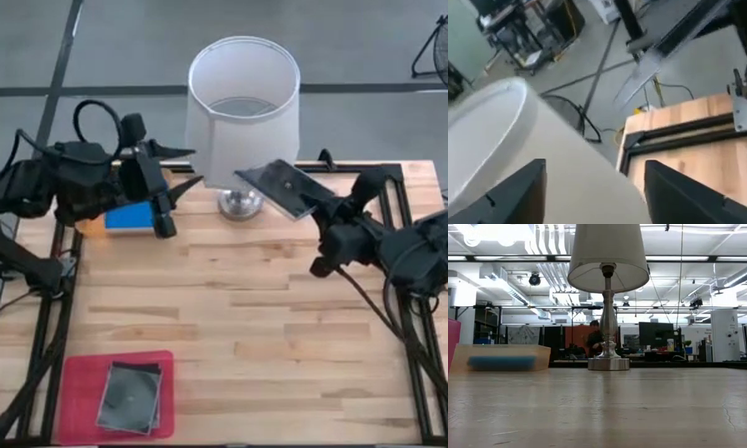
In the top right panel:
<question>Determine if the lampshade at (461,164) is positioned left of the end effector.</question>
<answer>Yes.</answer>
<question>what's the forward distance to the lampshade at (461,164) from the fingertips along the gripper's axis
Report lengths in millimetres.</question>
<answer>219</answer>
